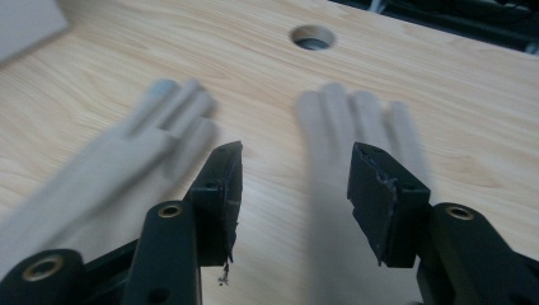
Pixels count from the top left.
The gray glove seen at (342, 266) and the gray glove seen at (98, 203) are 15.2 cm apart.
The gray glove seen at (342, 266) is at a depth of 15.7 cm.
